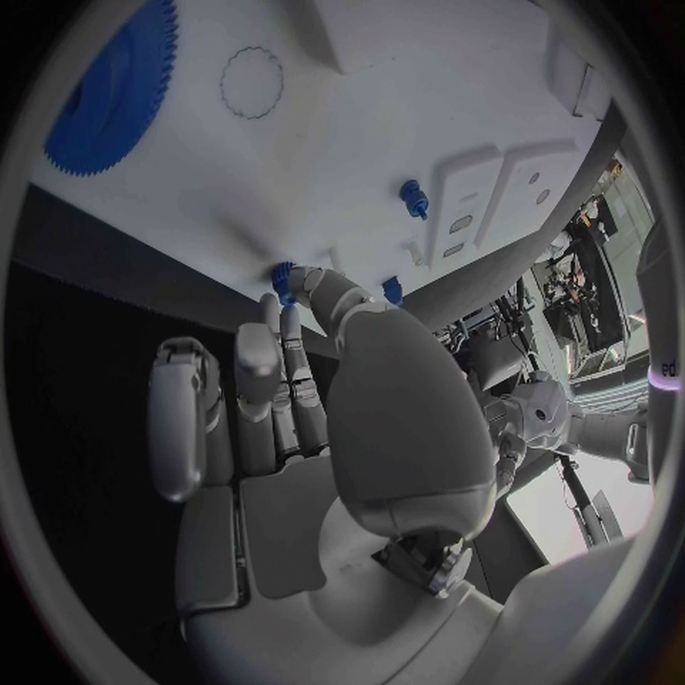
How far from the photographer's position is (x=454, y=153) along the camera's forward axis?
0.084 meters

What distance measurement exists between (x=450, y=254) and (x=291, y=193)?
172 millimetres

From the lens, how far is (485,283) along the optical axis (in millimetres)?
352

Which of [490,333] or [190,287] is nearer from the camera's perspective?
[190,287]

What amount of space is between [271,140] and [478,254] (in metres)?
0.266

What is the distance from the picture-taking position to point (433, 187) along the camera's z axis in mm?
106

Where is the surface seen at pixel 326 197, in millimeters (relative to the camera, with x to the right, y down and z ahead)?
(-6, -65, 97)

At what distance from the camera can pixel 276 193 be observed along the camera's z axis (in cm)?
8.4

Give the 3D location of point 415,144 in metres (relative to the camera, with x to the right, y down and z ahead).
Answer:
(0.043, -0.086, 0.079)

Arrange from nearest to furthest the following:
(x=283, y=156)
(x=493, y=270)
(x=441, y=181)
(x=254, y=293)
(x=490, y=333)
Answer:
1. (x=283, y=156)
2. (x=441, y=181)
3. (x=254, y=293)
4. (x=493, y=270)
5. (x=490, y=333)

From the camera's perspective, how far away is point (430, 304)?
34.3cm

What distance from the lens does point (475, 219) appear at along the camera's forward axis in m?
0.135

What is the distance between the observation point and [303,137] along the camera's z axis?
0.065 meters

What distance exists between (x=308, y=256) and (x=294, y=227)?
27 millimetres

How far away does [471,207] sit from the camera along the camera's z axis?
0.120 metres

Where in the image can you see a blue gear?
(107, 86)

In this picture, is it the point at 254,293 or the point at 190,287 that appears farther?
the point at 254,293

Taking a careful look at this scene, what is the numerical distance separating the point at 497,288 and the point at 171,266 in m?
0.660
